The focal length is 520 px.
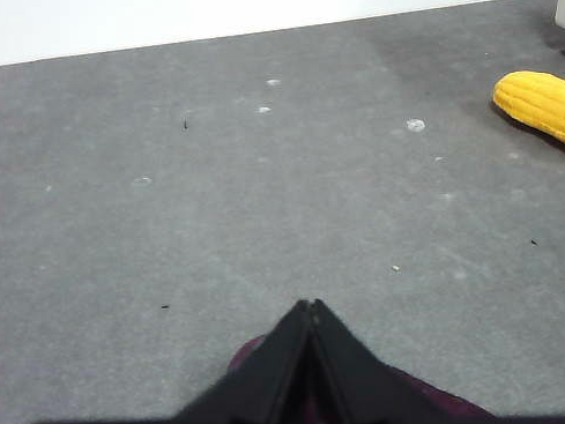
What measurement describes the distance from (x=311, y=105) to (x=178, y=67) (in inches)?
8.27

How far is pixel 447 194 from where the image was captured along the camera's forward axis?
35.9cm

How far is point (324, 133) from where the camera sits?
455mm

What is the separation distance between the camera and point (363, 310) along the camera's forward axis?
28.1cm

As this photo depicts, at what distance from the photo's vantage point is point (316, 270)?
1.020ft

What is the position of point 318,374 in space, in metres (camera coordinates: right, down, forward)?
(0.007, 0.033, 0.106)

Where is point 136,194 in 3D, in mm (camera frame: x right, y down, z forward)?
(-110, -13, 406)

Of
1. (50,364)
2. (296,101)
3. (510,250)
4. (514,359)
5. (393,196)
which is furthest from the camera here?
(296,101)

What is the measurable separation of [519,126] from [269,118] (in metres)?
0.219

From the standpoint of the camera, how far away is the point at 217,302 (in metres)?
0.300

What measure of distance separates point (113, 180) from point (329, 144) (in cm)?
17.7

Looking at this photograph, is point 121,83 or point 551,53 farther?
point 121,83

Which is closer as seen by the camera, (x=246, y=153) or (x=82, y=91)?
(x=246, y=153)

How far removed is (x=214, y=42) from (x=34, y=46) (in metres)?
0.232

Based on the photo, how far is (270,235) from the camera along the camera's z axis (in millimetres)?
345

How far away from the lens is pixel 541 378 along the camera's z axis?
9.20 inches

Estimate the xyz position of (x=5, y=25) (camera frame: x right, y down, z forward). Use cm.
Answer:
(-34.9, -23.5, 68.4)

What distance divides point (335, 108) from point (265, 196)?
156mm

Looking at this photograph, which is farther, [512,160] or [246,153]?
[246,153]

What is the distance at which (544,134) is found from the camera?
40.8 cm

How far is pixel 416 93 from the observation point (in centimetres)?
50.3

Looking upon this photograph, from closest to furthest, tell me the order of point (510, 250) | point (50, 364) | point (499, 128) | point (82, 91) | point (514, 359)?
point (514, 359)
point (50, 364)
point (510, 250)
point (499, 128)
point (82, 91)

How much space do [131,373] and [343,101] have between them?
33.3 centimetres
